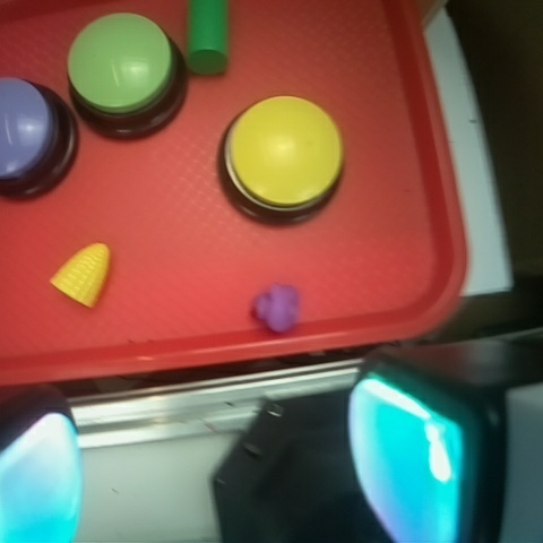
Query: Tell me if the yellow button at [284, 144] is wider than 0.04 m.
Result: yes
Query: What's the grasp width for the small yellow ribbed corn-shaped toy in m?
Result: 0.027 m
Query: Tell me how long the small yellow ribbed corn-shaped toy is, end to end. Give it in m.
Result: 0.040 m
